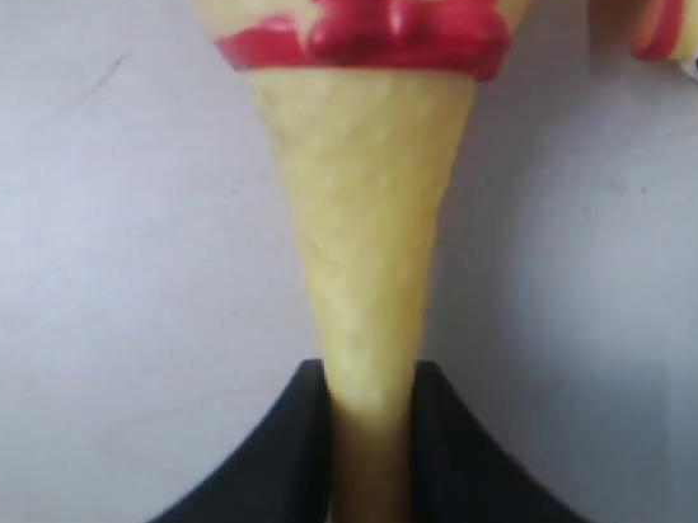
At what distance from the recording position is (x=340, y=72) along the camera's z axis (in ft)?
0.286

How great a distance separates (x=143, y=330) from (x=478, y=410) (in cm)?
8.1

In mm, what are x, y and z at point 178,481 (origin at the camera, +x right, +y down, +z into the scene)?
(-40, 52, 152)

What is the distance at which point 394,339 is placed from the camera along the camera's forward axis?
10.1 cm

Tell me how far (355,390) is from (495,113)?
0.071 metres

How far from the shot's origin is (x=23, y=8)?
14.9cm

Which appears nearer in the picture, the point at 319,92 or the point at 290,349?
the point at 319,92

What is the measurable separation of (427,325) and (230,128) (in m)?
0.064

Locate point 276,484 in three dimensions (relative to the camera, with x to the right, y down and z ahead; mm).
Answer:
(-9, 27, 77)

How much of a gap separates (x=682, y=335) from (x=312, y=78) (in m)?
0.100

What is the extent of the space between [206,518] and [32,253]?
0.348 feet

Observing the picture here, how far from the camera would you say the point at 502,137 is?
137 mm

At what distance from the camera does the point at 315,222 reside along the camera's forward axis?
3.87 inches

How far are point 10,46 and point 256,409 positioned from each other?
10.4cm

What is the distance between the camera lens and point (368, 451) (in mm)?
101

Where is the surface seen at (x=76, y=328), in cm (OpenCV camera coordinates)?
(-6.5, 1.6, 15.3)

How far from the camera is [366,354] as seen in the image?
10.0 centimetres

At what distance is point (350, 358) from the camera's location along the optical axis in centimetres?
10.1

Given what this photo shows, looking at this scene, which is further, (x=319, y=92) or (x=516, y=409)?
(x=516, y=409)

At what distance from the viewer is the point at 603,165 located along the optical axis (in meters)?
0.135
